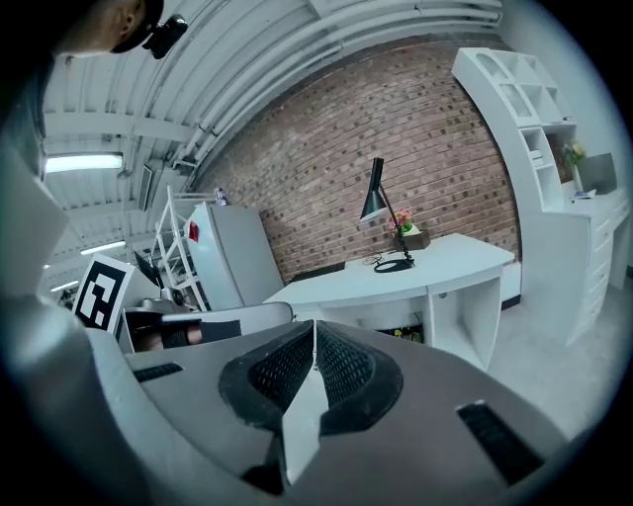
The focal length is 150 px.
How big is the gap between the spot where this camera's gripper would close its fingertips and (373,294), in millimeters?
487

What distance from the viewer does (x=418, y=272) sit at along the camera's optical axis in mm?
533

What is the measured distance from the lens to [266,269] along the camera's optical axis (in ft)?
4.136

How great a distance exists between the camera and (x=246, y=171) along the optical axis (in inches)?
54.22

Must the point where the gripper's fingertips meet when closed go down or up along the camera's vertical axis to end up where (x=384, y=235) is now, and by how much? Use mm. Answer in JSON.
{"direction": "up", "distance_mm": 164}

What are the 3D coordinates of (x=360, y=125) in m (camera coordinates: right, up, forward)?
(0.312, 0.937, 0.895)

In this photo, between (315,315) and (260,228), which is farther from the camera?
(260,228)

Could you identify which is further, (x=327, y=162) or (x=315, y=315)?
(x=327, y=162)

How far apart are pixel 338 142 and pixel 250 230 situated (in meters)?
1.003

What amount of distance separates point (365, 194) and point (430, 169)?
1.612ft

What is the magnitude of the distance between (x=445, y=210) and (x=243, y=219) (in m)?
1.521

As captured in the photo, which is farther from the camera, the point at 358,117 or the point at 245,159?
the point at 245,159

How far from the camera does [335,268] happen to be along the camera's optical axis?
1.011 m

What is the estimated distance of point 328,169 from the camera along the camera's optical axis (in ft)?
3.505

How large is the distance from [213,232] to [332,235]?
87.5 centimetres

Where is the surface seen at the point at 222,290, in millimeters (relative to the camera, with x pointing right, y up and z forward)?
(-725, -293, 996)

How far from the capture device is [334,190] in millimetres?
1089

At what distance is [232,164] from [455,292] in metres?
2.369

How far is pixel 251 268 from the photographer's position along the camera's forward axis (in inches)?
44.14

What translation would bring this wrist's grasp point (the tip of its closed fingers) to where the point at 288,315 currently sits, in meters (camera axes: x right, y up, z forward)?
(-0.019, -0.003, 0.016)

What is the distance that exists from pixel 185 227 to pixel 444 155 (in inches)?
81.44

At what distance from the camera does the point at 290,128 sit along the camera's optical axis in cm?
110.2

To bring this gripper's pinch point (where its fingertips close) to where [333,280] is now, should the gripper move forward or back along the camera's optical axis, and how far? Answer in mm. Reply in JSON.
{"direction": "forward", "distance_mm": 737}

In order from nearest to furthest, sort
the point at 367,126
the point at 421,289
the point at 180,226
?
the point at 421,289 < the point at 367,126 < the point at 180,226

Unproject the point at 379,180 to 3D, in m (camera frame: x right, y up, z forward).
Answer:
(0.270, 0.315, 0.602)

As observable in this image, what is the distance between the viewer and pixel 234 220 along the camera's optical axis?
1078 millimetres

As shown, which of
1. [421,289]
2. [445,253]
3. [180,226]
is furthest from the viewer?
[180,226]
